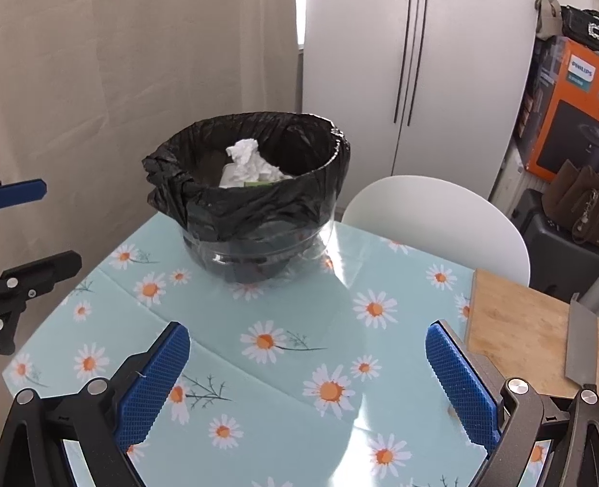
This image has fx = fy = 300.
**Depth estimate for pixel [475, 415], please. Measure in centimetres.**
6.7

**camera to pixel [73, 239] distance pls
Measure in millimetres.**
566

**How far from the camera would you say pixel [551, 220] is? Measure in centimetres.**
70.8

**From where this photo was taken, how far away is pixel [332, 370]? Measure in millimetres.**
338

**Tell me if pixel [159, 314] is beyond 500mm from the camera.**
No.

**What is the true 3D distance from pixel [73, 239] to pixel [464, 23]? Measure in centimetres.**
146.9

